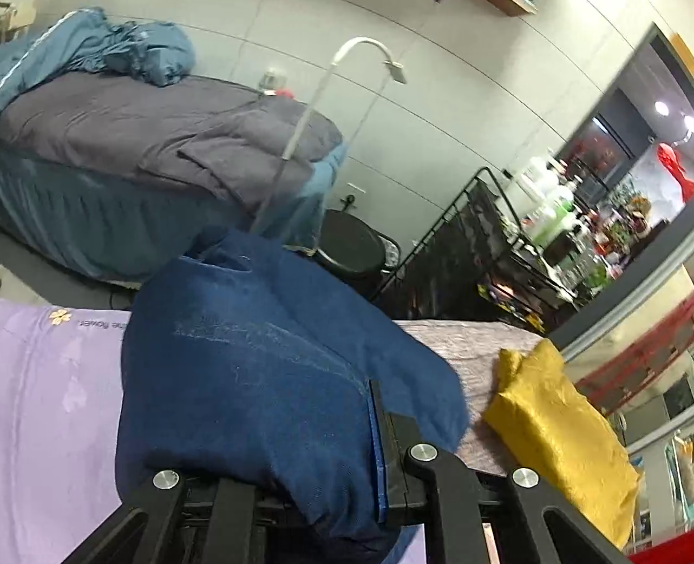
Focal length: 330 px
Depth check: is the surface at (390,233) in front of the black shelf rack from the camera's point of view? Answer yes or no.
Answer:
No.
Point to the grey-and-teal bed.
Answer:
(142,155)
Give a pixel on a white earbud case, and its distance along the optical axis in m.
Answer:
No white earbud case in view.
